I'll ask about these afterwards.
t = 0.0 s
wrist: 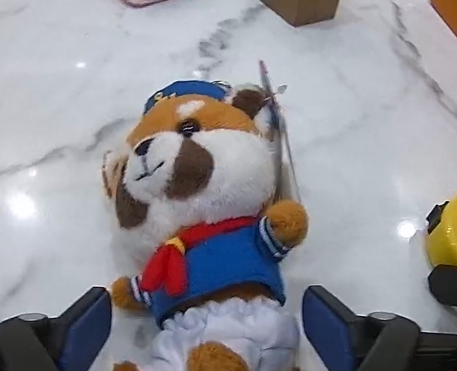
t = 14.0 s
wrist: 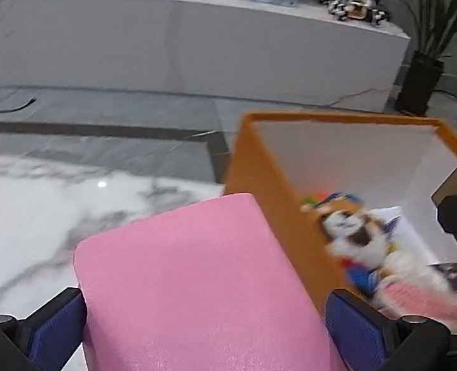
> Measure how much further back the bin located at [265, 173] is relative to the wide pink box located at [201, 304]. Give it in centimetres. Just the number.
17.5
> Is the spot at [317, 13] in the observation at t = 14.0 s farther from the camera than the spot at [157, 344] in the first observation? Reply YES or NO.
YES
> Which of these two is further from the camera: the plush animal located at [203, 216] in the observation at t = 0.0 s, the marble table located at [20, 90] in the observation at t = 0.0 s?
marble table
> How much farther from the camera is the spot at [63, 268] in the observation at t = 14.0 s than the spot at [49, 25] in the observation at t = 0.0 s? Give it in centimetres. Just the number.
5.3
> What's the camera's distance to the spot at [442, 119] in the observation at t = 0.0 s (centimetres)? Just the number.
28.2
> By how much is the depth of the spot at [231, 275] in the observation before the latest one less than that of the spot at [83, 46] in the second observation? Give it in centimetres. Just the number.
111.1
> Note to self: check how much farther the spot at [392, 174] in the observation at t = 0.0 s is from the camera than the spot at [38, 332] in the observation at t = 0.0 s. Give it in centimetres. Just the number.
14.5
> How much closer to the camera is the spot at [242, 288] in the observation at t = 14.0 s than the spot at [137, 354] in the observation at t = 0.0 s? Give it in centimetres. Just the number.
3.0
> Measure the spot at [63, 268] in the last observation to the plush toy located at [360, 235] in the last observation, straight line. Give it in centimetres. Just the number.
21.9
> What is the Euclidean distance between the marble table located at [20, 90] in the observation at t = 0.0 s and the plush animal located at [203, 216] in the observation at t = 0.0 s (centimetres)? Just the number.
15.8
